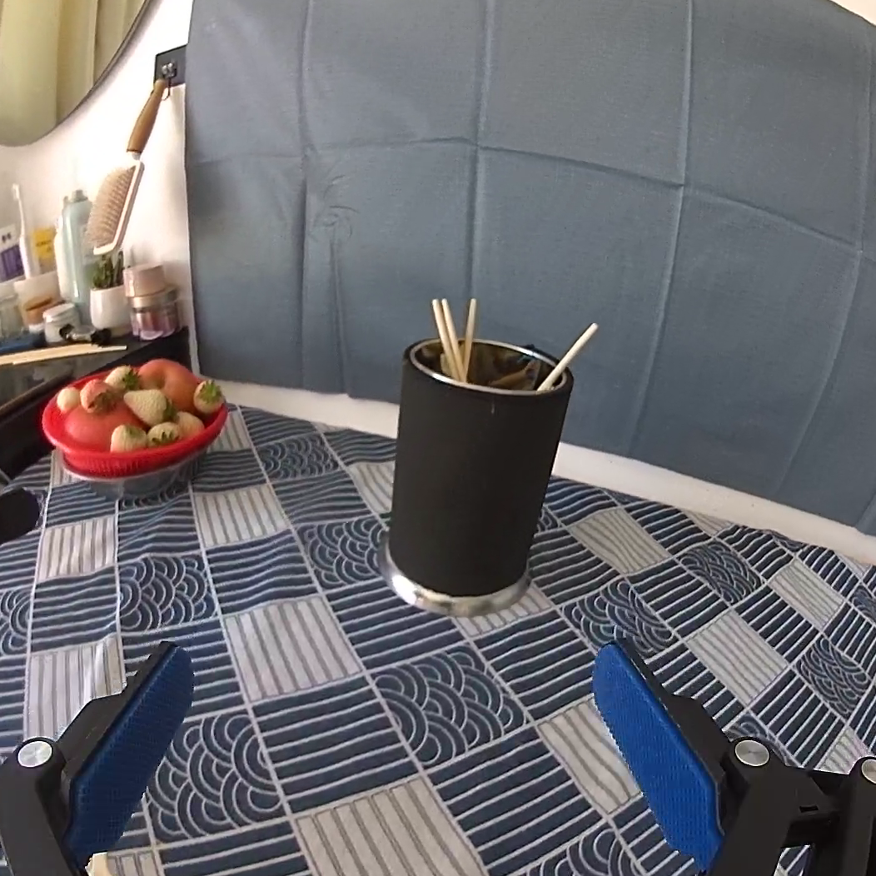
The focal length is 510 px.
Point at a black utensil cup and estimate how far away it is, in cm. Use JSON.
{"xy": [473, 448], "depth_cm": 28.3}
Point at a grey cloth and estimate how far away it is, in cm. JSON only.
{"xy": [755, 365], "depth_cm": 41.3}
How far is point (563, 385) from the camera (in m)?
0.28
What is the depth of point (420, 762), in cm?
25.3
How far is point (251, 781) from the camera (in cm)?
23.6
